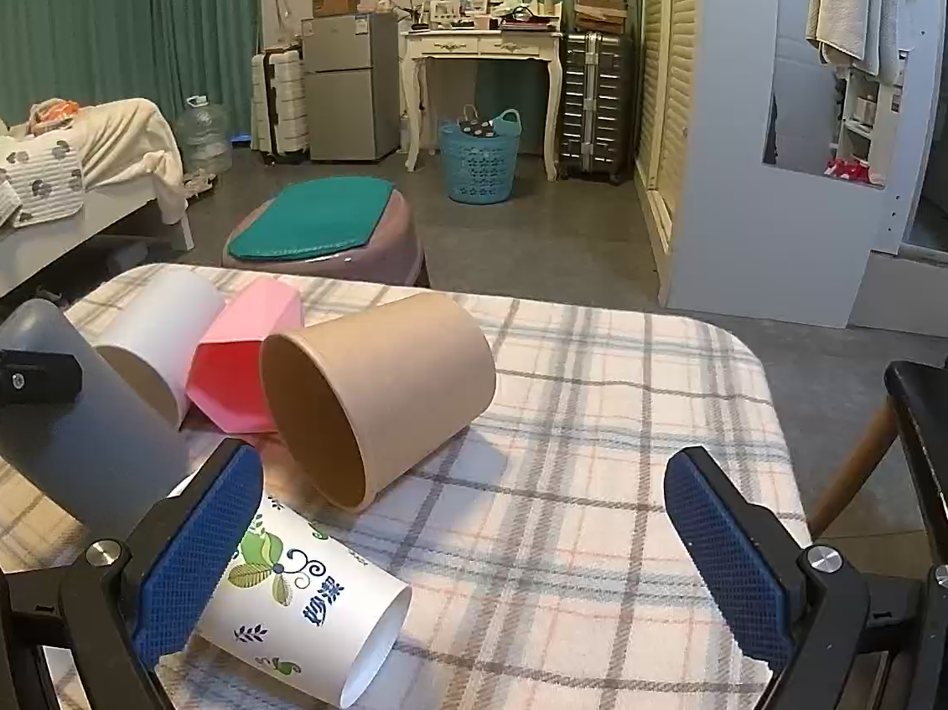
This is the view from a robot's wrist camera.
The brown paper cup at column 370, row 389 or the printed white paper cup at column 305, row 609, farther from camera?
the brown paper cup
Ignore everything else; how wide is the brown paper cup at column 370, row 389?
7.2cm
